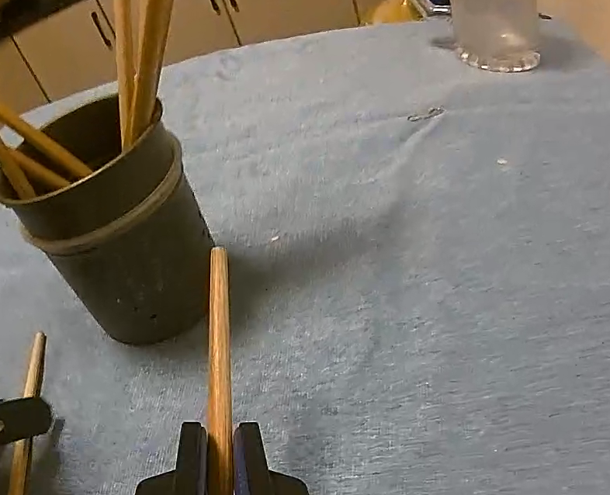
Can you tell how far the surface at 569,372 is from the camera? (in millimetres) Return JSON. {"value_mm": 174}
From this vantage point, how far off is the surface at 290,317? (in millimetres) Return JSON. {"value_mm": 221}
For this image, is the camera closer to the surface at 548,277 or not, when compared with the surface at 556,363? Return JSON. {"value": false}
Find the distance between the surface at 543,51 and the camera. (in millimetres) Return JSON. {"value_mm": 383}
